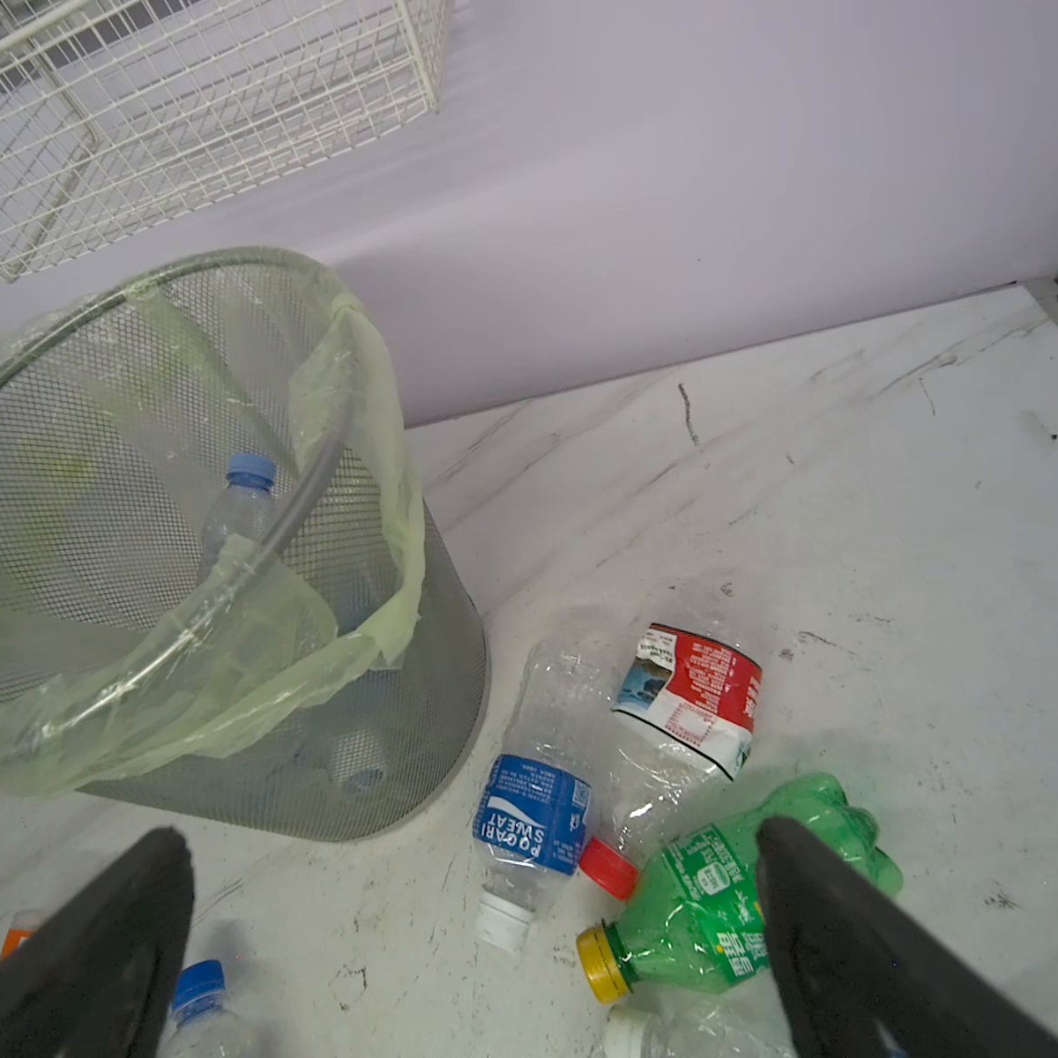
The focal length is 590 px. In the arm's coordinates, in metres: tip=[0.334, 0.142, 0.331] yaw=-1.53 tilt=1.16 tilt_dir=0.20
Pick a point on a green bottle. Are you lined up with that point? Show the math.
Green bottle: at (701, 949)
Spot straight below the gripper: (651, 968)
Gap right in the image ≈ 0.025 m
Gap up in the image ≈ 0.006 m
Image right, in the arm's axes = (cos(yaw), sin(yaw)) = (cos(-1.53), sin(-1.53)) = (0.041, -0.999)
Image up, in the arm's axes = (-sin(yaw), cos(yaw)) = (0.999, 0.041)
Move = gap right × image right + gap up × image up = 0.025 × (0.041, -0.999) + 0.006 × (0.999, 0.041) = (0.007, -0.025) m
New position = tip + move = (0.334, 0.142) + (0.007, -0.025) = (0.341, 0.117) m
Length of the move = √(0.007² + (-0.025)²) = 0.026 m
Lined up (within 0.02 m)? 0.026 ≥ 0.02, so no
